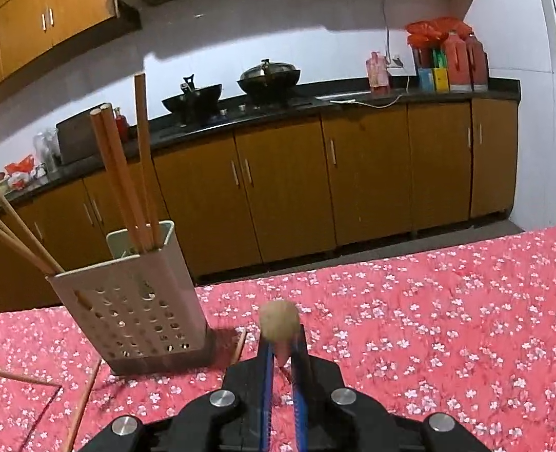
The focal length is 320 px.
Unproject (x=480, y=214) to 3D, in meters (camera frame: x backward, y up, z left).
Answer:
(-1.550, 0.094, -1.158)

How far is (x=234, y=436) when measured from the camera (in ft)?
0.211

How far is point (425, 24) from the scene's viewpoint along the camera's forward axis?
4.962 ft

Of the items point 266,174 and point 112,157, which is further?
point 266,174

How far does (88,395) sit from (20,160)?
2.305 meters

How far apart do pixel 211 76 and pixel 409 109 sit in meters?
1.111

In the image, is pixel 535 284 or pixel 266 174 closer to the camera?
pixel 535 284

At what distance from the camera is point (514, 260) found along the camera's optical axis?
359 mm

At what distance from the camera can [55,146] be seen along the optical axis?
5.466 ft

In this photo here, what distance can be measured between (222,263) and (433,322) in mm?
1345

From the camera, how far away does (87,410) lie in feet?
0.822

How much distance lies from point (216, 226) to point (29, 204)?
1.052 metres

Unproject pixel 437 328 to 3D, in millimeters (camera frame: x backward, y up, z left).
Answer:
(-289, -104, -168)

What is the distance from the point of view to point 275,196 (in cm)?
143.2

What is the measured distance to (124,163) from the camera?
18.0cm

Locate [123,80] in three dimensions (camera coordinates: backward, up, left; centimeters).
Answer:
(-163.3, 91.4, 94.0)

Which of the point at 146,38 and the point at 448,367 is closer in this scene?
the point at 448,367

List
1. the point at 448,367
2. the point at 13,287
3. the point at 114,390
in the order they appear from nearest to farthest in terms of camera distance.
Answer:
the point at 448,367, the point at 114,390, the point at 13,287

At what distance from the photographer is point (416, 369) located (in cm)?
24.9

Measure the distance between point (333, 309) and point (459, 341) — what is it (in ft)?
0.488

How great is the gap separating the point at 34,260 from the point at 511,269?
553 millimetres

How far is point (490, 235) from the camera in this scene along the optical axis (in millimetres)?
1493

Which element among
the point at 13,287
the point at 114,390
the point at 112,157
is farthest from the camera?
the point at 13,287
